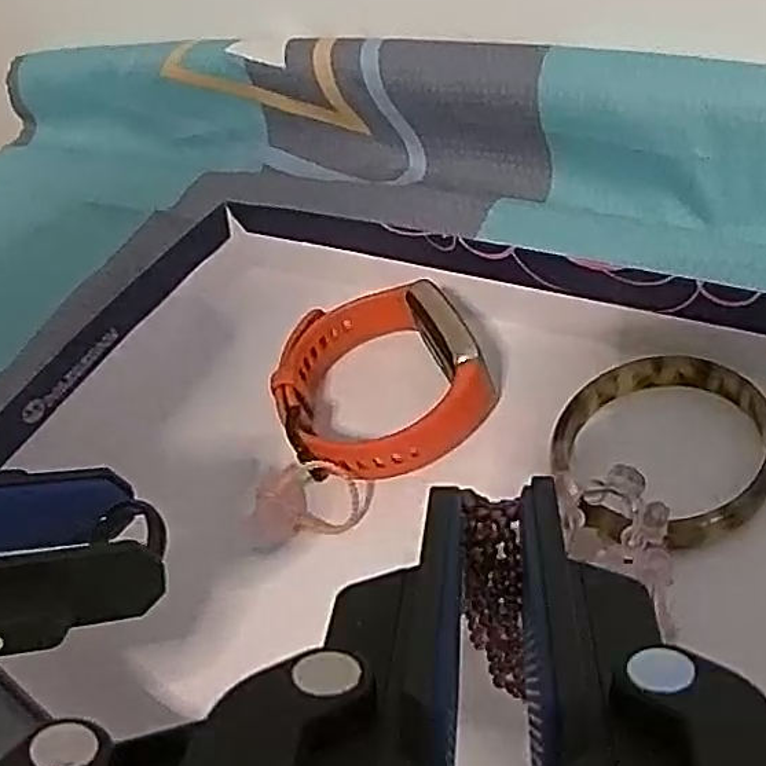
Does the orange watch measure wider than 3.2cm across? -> yes
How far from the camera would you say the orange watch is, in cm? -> 25.7
